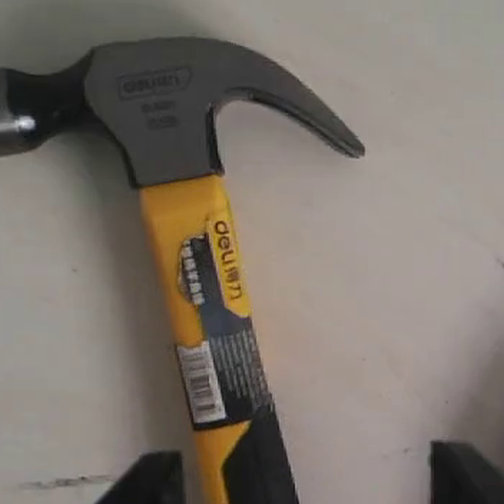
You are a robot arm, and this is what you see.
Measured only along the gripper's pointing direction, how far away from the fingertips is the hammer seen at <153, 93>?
Looks like 3.7 in.
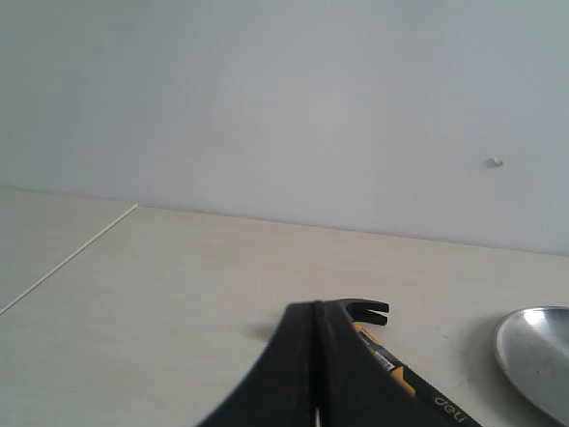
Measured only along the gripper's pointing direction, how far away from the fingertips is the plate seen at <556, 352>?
Looks like 11.5 in.
